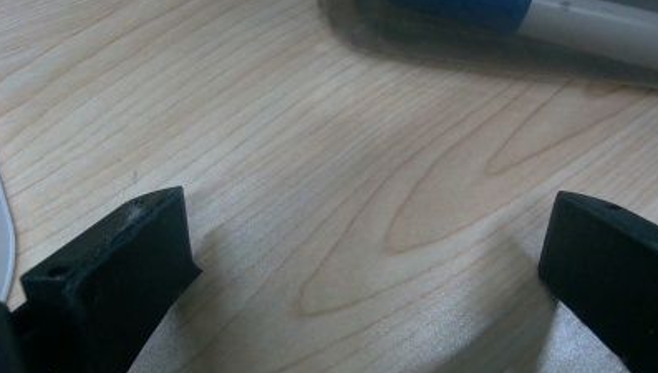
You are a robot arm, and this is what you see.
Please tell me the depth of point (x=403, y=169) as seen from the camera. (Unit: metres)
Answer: 0.11 metres
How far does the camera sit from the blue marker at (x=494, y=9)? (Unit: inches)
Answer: 4 inches
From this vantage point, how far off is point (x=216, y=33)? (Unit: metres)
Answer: 0.13 metres
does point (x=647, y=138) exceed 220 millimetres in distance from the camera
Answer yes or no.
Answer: no
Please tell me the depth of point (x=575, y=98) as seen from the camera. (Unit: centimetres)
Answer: 12 centimetres
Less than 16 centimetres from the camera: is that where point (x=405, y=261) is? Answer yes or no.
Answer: yes
